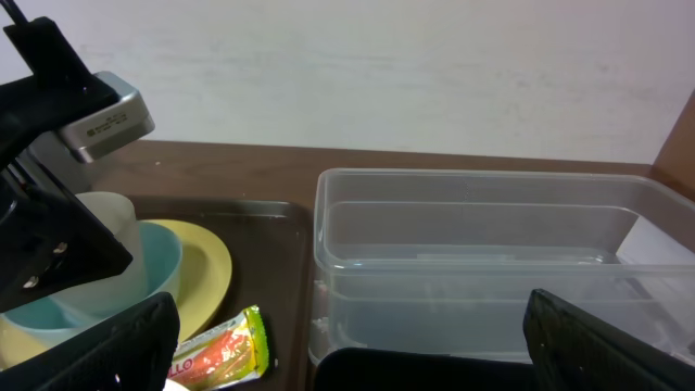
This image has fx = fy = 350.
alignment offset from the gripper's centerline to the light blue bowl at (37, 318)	left by 21.8 centimeters; down by 11.2 centimeters
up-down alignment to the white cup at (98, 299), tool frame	down by 10.2 centimeters
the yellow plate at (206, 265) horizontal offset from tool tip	left by 13.1 centimeters
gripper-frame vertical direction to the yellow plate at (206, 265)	down
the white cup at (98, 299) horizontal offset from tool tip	left by 17.7 centimeters
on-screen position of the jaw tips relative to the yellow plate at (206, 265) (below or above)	below
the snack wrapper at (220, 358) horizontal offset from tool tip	left by 8.7 centimeters
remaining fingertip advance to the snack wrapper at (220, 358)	10.3 centimeters
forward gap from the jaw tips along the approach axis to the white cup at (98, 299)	12.3 centimeters
